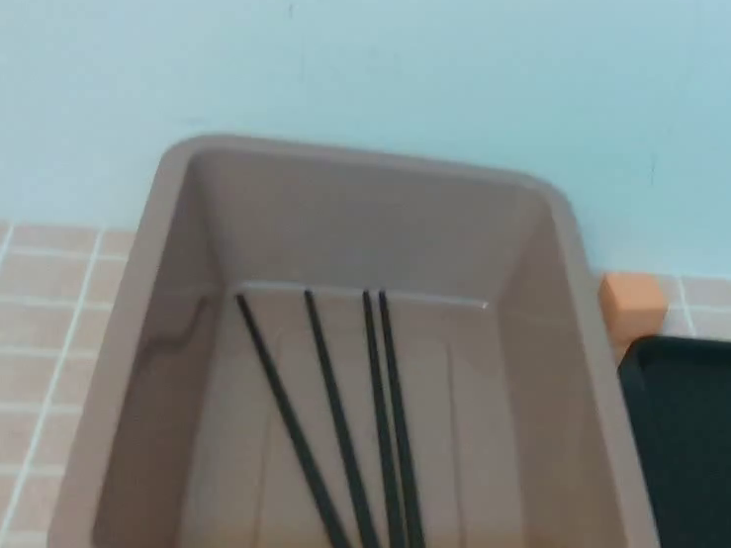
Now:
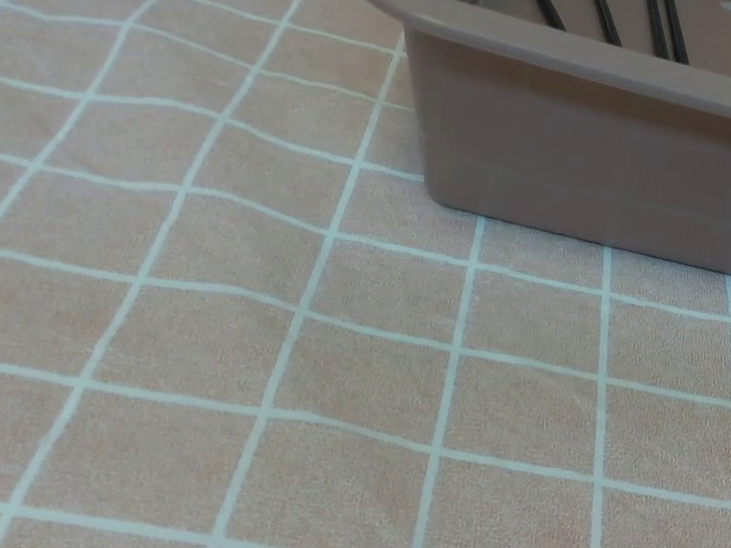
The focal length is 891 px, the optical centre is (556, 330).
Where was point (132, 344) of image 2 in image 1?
out of view
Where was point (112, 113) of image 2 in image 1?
out of view
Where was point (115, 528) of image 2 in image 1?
out of view
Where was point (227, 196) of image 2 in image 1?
out of view
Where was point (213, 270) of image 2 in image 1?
out of view
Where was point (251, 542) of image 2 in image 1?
out of view
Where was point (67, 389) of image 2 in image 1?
out of view
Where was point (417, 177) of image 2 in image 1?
out of view
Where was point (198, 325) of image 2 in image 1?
out of view
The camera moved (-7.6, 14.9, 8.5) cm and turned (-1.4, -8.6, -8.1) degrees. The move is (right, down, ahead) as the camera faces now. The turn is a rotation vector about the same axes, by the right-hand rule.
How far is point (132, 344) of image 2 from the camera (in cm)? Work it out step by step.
In image 1: out of view, so can't triangulate
Estimated depth ≈ 24.6 cm
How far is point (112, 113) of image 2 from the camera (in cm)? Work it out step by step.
In image 1: out of view, so can't triangulate
Estimated depth ≈ 30.6 cm
